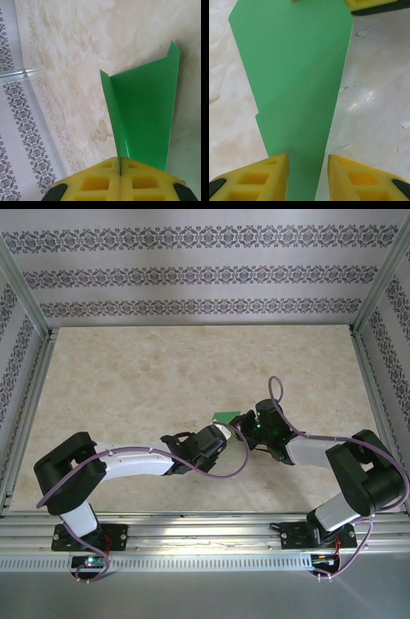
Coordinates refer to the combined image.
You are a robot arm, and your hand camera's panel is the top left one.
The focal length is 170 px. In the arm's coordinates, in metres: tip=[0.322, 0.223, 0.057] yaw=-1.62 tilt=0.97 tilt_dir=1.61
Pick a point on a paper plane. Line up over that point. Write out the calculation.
Paper plane: at (147, 114)
Going straight down, the gripper lands at: (172, 135)
Offset right in the image ≈ -0.021 m
Offset up in the image ≈ 0.008 m
Image right, in the arm's axes = (cos(yaw), sin(yaw)) = (cos(-1.62), sin(-1.62)) = (-0.049, -0.999)
Image up, in the arm's axes = (-sin(yaw), cos(yaw)) = (0.999, -0.049)
Move = offset right × image right + offset up × image up = -0.021 × (-0.049, -0.999) + 0.008 × (0.999, -0.049) = (0.009, 0.021) m
Target = tip + move = (0.322, 0.223) + (0.009, 0.021) = (0.331, 0.244) m
Length of the move = √(0.009² + 0.021²) = 0.023 m
Already lined up (within 0.02 m)? 0.023 ≥ 0.02, so no
